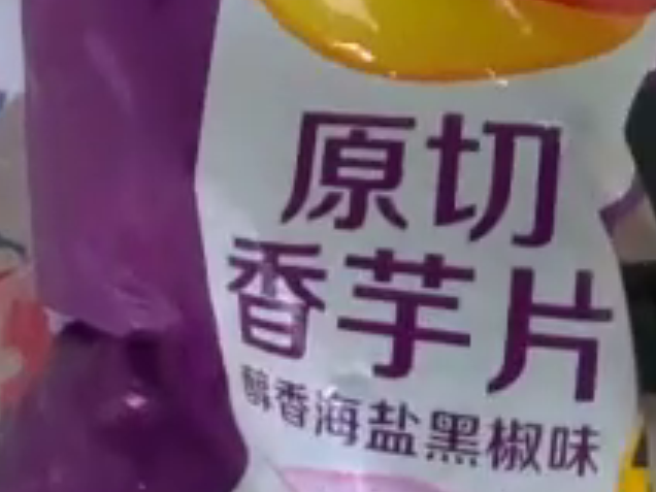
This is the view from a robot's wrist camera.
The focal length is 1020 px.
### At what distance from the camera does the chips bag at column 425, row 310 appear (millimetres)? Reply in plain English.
The range from the camera to the chips bag at column 425, row 310 is 135 mm.

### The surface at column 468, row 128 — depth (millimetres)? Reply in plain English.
The distance between the lens and the surface at column 468, row 128 is 136 mm.

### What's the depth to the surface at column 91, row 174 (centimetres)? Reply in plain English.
From the lens, the surface at column 91, row 174 is about 15.9 cm away.

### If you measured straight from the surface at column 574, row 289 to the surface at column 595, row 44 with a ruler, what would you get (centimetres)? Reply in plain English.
In the real scene, the surface at column 574, row 289 and the surface at column 595, row 44 are separated by 3.2 cm, point to point.

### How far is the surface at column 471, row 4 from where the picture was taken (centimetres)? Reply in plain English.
The surface at column 471, row 4 is at a depth of 13.8 cm.

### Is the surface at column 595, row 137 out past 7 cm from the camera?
Yes

